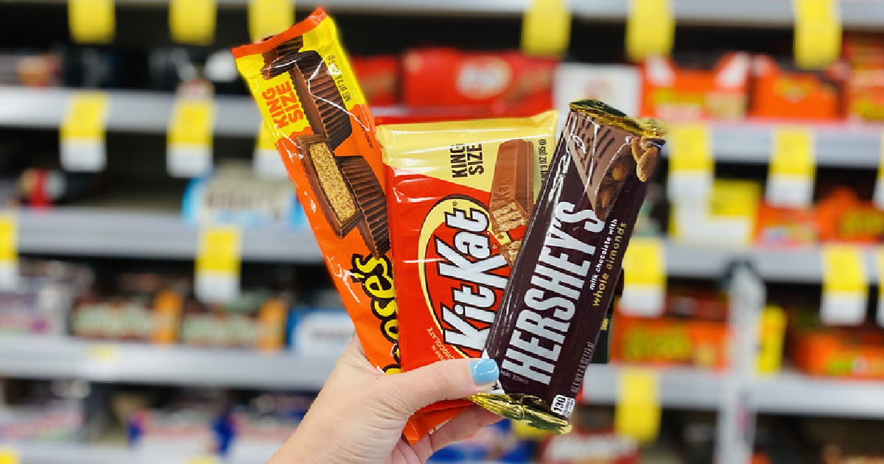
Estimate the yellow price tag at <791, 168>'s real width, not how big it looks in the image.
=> 0.053 meters
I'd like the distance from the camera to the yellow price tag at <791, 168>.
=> 0.998 meters
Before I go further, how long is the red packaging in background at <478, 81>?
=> 0.177 meters
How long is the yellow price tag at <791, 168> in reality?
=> 0.091 meters
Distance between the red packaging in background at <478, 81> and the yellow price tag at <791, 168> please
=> 0.376 meters
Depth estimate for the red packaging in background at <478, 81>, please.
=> 1.028 meters
